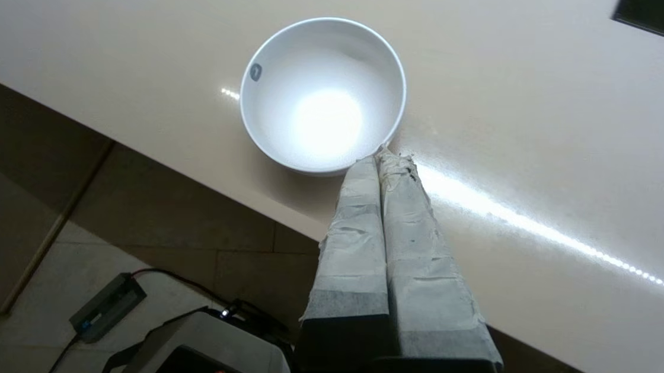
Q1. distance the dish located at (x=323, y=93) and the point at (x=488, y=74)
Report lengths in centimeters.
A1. Best guess: 14.4 centimeters.

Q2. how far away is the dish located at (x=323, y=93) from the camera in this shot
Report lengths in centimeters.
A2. 31.4 centimeters, roughly.

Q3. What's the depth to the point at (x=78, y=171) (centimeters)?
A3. The depth is 131.4 centimeters.

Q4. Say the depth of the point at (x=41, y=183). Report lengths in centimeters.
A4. 121.4 centimeters, roughly.

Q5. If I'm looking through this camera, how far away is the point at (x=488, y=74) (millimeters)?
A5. The camera is 327 millimeters from the point at (x=488, y=74).

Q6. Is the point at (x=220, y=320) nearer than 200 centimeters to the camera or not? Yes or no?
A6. Yes

